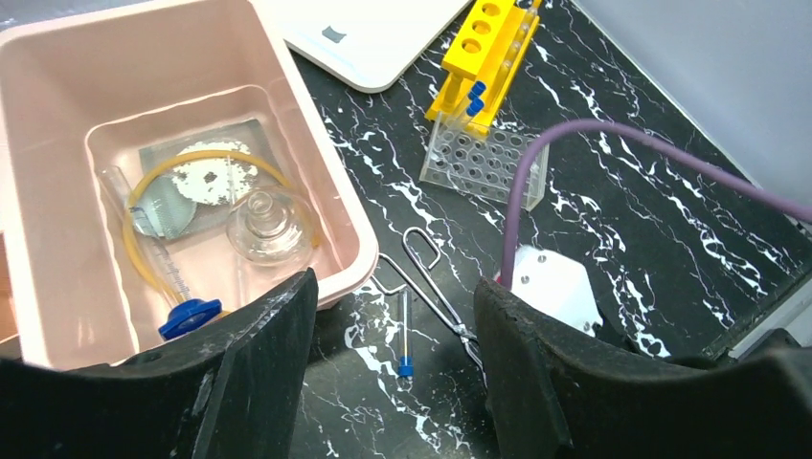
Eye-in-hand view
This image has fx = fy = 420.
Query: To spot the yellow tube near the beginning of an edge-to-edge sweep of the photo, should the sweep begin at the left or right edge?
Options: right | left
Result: left
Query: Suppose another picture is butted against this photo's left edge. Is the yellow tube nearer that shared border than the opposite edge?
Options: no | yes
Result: yes
